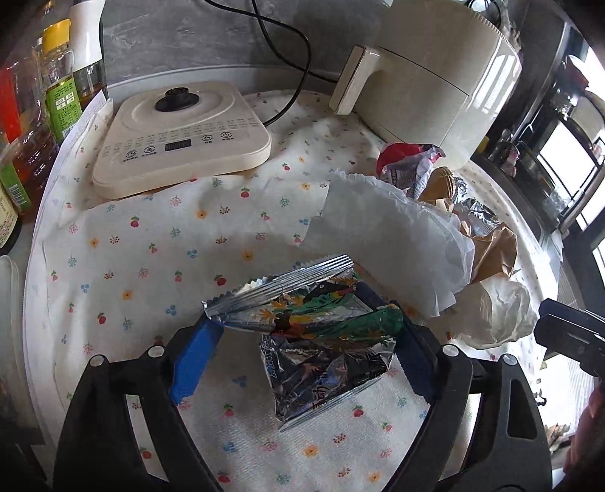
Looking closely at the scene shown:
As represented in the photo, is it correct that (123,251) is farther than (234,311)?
Yes

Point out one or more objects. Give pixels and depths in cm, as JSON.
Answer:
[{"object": "foil snack wrapper", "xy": [321, 341], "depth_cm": 8.9}]

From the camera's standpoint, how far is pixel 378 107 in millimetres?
278

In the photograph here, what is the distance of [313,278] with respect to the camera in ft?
0.352

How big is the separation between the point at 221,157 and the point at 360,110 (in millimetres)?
255

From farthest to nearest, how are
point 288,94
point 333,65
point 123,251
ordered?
1. point 333,65
2. point 288,94
3. point 123,251

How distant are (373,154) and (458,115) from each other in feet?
0.448

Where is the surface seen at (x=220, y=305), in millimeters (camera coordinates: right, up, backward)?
(-37, -28, -97)

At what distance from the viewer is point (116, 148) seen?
0.495ft

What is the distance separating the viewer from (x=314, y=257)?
0.164 metres

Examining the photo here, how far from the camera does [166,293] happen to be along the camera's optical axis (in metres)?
0.124

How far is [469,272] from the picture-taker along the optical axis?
111mm

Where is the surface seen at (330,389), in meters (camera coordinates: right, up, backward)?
(0.011, -0.059, -0.079)

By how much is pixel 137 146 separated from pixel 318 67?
341 mm

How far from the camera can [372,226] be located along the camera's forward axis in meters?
0.127

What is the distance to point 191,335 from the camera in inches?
3.17

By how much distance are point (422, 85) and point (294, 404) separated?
0.326m
